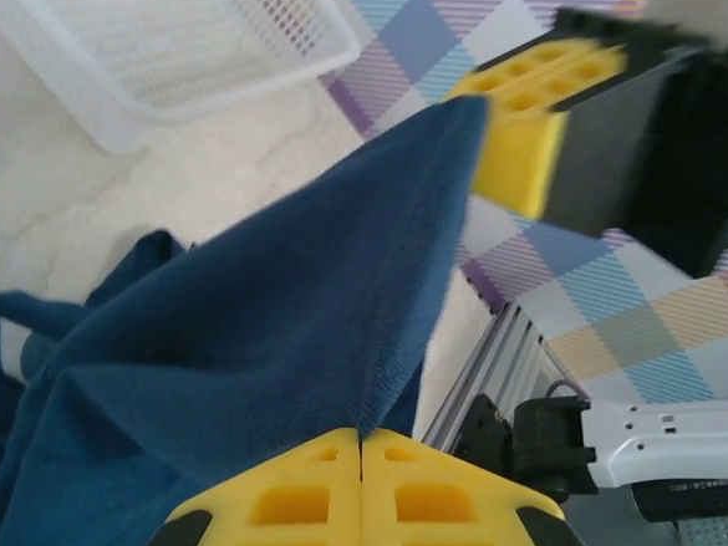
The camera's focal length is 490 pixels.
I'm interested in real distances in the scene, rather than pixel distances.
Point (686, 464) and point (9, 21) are 25.4 in apart.
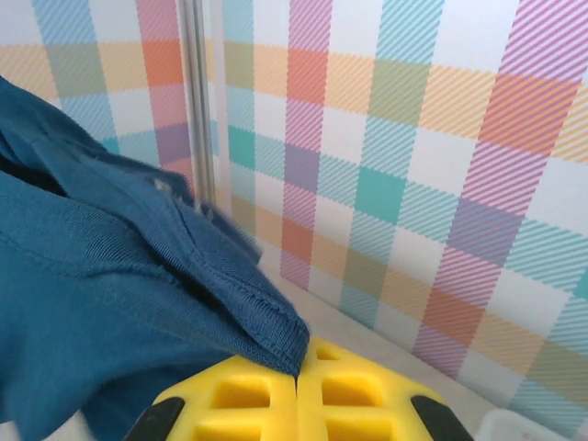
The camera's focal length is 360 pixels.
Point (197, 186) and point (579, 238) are 30.9 in apart.
